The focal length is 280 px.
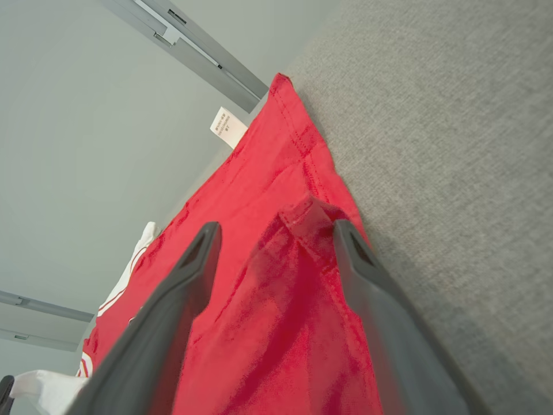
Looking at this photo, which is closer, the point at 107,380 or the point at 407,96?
the point at 107,380

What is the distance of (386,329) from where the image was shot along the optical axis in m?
0.069

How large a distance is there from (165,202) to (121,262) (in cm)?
27.5

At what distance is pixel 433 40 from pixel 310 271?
0.138 metres

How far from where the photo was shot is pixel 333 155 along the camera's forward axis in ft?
0.550

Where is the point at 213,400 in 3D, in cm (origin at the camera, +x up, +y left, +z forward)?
(-9.5, 3.1, 13.5)

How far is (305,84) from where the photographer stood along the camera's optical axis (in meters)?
0.242

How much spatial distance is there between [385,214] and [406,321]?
0.212 ft

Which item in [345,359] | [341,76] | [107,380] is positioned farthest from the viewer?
[341,76]

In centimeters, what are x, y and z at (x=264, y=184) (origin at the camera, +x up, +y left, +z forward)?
(1.7, 0.9, 20.3)

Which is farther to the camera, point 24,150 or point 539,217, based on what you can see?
point 24,150

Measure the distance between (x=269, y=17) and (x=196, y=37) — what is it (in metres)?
0.136

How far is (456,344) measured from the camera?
0.089 meters

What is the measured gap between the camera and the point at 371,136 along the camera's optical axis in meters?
0.151

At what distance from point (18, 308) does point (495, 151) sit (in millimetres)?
1243

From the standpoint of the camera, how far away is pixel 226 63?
527 millimetres

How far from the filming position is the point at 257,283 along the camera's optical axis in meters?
0.144

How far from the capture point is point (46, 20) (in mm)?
408

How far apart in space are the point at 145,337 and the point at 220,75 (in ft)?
1.833

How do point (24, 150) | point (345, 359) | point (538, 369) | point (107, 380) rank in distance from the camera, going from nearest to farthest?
point (107, 380), point (538, 369), point (345, 359), point (24, 150)

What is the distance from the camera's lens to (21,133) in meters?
0.510

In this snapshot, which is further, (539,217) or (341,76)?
(341,76)

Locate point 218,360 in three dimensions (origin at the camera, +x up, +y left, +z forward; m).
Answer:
(-0.080, 0.031, 0.145)
